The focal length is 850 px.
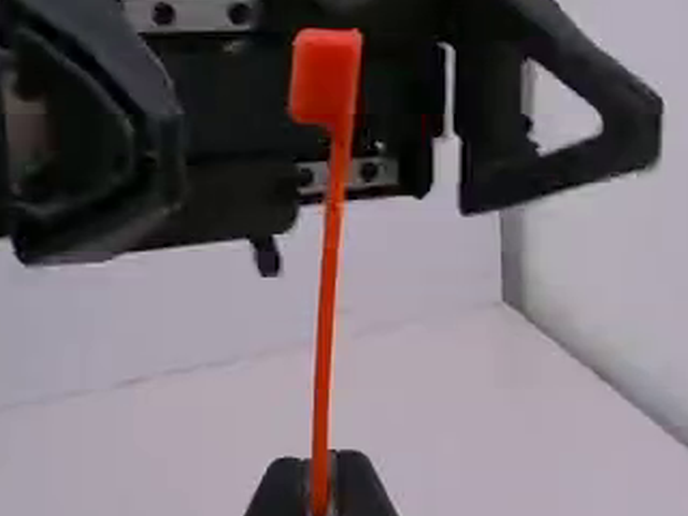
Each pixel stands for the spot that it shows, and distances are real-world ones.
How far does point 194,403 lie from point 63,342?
0.499ft

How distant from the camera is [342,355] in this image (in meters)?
0.931

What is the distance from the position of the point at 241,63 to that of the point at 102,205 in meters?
0.075

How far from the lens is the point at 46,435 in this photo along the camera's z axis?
82.4 cm

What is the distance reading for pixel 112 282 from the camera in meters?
0.870

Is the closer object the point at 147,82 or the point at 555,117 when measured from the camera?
the point at 147,82

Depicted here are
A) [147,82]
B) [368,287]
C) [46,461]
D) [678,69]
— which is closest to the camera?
[147,82]

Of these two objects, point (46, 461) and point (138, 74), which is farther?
point (46, 461)

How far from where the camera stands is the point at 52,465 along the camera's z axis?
776 millimetres

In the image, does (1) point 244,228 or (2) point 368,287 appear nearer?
(1) point 244,228

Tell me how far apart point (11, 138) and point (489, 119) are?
120 millimetres

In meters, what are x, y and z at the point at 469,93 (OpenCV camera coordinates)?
(0.034, -0.045, 0.230)

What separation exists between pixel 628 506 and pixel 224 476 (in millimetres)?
332

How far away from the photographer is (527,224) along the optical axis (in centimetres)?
98.6

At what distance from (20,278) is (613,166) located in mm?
763

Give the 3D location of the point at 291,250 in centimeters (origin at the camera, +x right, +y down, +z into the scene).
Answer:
(-5.8, -0.9, 92.0)

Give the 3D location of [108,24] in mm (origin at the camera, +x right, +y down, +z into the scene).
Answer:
(-44, -44, 155)

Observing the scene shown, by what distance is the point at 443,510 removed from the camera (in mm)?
683

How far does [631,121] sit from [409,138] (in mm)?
85

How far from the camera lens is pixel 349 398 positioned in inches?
33.38

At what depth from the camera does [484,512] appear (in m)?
0.677

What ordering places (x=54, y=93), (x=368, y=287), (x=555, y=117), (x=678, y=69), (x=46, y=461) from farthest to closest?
(x=368, y=287) > (x=555, y=117) > (x=46, y=461) > (x=678, y=69) > (x=54, y=93)

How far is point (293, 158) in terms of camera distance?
0.223m
